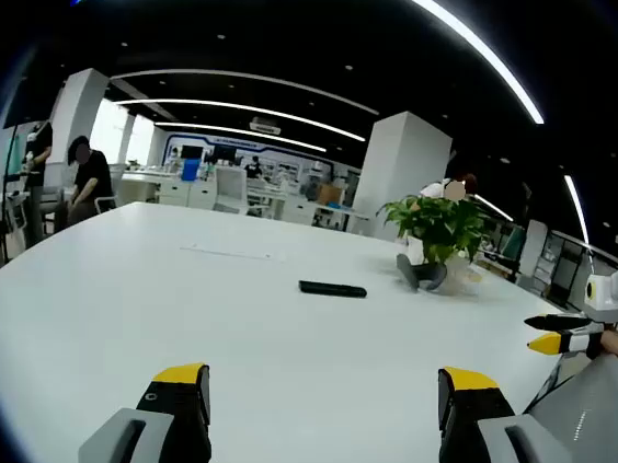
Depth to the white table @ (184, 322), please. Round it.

I'd say 27 cm.

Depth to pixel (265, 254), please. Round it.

I'd say 63 cm.

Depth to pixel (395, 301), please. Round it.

I'd say 49 cm.

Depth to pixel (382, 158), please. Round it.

I'd say 329 cm.

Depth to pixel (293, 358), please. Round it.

I'd say 26 cm.

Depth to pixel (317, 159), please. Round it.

I'd say 570 cm.

